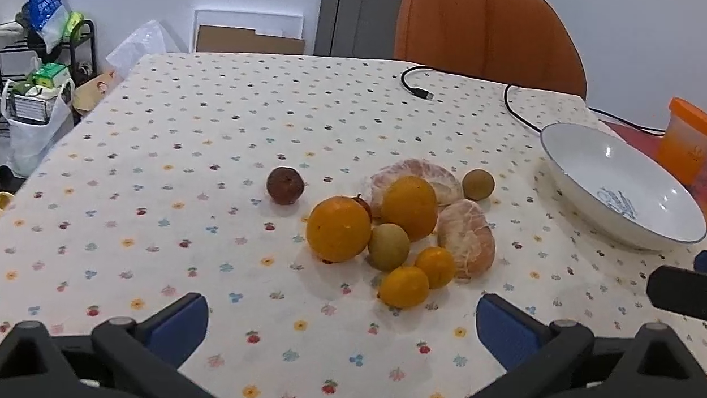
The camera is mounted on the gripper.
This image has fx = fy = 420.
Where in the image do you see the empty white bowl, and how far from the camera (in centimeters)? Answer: column 625, row 191, 39 centimetres
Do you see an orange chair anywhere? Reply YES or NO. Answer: YES
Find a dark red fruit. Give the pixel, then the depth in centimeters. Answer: column 284, row 185, 28 centimetres
